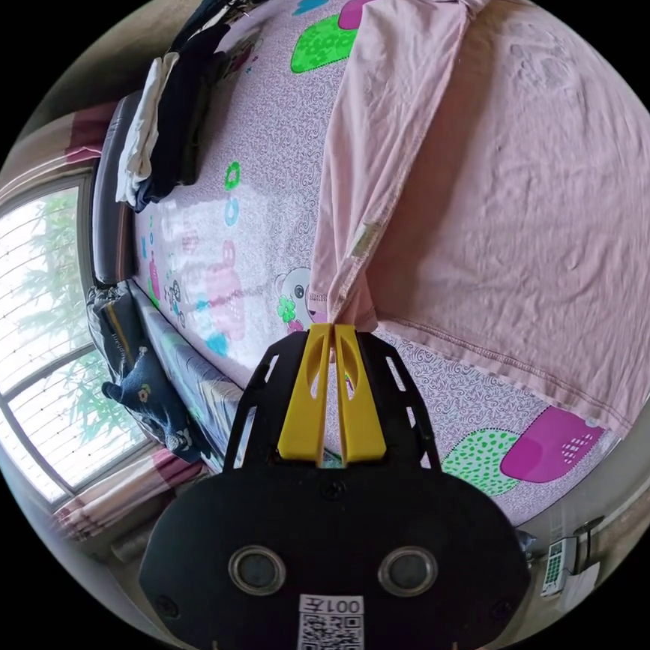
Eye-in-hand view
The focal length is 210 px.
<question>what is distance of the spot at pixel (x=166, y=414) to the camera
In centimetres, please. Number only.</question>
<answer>58.4</answer>
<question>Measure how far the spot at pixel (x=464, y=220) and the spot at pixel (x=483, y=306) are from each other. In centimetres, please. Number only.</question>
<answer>6.6</answer>
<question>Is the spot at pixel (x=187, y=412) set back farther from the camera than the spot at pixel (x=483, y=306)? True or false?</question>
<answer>true</answer>
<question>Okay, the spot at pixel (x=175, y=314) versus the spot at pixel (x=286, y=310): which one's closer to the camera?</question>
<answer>spot at pixel (x=286, y=310)</answer>
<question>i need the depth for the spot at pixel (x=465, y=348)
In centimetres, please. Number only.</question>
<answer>14.7</answer>
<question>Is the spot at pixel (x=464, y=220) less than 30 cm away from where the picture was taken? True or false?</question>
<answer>true</answer>
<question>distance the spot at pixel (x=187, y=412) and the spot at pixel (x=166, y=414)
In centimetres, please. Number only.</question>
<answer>8.1</answer>
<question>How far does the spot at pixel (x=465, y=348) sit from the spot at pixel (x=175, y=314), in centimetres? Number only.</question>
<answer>63.4</answer>
